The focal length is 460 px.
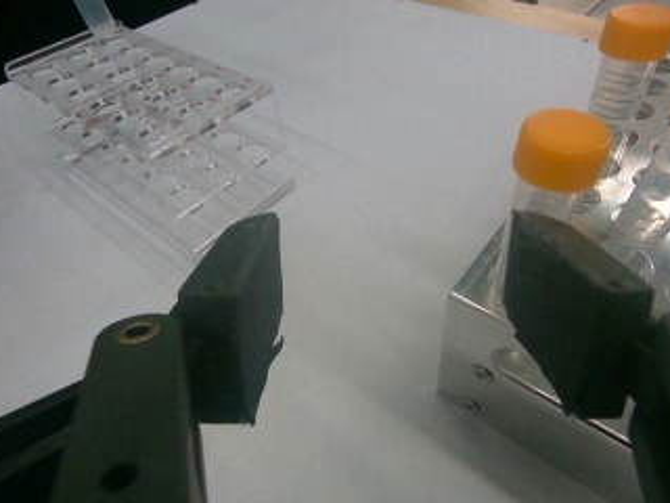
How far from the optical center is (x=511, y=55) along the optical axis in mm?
383

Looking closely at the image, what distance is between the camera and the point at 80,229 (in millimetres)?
292

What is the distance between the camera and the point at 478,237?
0.25m

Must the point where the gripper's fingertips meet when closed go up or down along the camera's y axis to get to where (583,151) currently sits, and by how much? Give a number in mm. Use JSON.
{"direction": "up", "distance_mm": 29}

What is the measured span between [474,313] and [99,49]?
288 millimetres

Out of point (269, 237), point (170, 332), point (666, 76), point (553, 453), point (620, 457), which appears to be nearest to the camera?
point (170, 332)

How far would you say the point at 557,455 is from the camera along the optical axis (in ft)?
0.54

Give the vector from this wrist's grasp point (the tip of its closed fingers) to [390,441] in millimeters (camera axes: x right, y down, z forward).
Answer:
(7, 71, 74)

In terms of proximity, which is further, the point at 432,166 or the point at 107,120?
the point at 432,166

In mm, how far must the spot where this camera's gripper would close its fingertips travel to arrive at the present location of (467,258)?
143

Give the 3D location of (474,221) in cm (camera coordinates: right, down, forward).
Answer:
(8.1, -1.8, 26.1)

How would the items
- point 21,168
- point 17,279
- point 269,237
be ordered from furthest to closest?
1. point 21,168
2. point 17,279
3. point 269,237

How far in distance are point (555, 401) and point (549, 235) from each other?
8.4 cm

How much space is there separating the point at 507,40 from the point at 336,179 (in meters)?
0.23

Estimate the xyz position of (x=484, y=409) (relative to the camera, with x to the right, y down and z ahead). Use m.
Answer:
(0.060, 0.063, 0.177)

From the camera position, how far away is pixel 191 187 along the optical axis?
0.26 metres

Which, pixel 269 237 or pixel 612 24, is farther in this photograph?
pixel 612 24

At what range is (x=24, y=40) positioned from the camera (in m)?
0.56

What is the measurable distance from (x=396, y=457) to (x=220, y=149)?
0.647 feet

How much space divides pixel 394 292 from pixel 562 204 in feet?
0.46

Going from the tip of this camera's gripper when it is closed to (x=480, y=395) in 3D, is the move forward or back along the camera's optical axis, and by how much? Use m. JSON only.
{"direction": "forward", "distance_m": 0.061}

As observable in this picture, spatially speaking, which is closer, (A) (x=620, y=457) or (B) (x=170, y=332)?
(B) (x=170, y=332)

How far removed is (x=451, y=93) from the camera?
1.158 ft

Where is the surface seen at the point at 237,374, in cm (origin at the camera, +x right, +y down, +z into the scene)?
(-1.6, 2.1, 7.7)

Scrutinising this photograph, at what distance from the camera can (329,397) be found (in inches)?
7.93

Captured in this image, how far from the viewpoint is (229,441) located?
0.19 metres

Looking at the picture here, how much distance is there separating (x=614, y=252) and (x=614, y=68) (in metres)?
0.06
